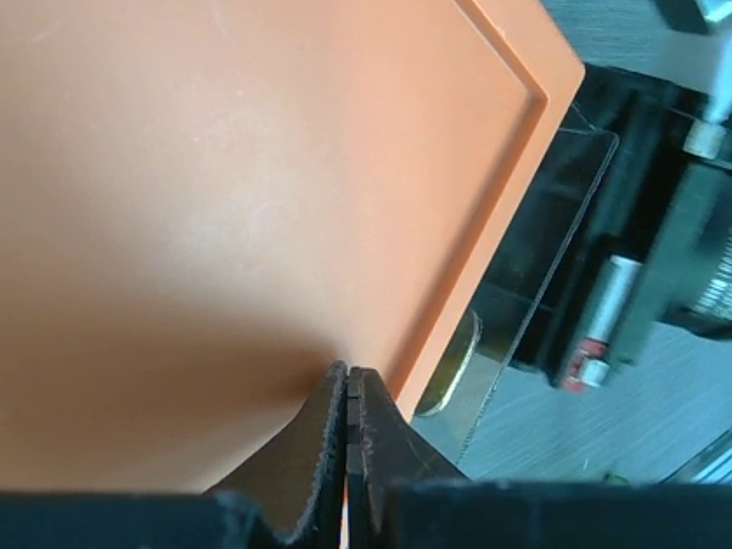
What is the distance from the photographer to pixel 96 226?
0.092 metres

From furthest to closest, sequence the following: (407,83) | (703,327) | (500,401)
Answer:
(500,401), (703,327), (407,83)

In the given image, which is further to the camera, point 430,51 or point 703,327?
point 703,327

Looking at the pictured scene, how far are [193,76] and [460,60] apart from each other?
0.056 metres

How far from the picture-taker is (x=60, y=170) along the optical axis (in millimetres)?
86

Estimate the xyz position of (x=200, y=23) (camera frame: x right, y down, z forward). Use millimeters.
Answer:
(-22, -34, 93)

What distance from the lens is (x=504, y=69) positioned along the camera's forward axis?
0.138 metres

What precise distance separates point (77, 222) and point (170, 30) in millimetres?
28

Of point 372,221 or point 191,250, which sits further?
point 372,221

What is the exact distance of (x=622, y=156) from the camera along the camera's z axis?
0.636ft

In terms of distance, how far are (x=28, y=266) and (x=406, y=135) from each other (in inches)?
2.72

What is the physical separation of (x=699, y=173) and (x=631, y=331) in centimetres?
4.8

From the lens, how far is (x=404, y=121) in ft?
0.414

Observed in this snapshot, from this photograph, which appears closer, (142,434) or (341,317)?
(142,434)

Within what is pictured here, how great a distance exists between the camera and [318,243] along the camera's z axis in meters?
0.120

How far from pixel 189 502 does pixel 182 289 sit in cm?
7.5

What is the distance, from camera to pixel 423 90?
0.415 feet

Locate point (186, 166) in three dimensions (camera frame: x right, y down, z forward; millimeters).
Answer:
(-26, -15, 98)

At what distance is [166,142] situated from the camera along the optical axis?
9.5 cm

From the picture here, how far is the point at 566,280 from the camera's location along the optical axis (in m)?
0.214

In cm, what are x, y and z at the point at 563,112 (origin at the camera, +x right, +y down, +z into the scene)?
(4.7, -3.8, 16.4)

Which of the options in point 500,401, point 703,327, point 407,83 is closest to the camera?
point 407,83

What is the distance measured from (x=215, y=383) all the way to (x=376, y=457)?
36mm
